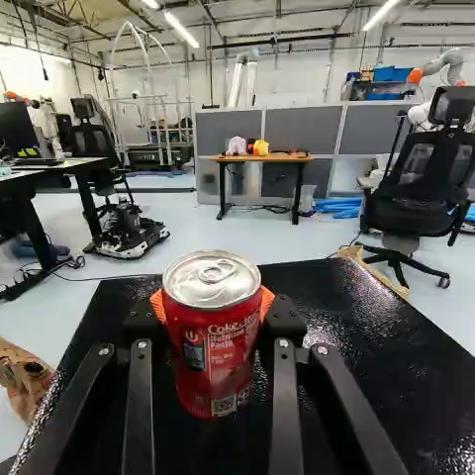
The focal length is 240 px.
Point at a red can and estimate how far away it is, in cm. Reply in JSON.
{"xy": [212, 341], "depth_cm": 13.0}
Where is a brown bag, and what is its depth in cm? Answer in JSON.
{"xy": [17, 371], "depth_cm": 83.7}
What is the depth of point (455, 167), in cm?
124.4
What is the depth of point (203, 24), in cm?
576.7
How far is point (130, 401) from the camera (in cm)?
9.8
